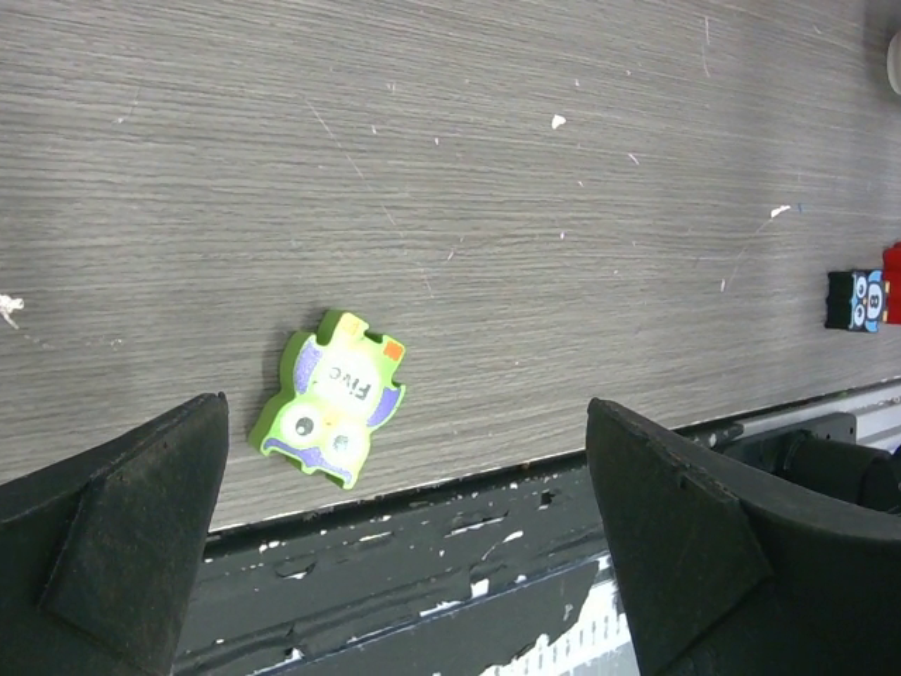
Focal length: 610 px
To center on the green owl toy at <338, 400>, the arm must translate left.
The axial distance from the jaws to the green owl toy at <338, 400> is 6.7cm.
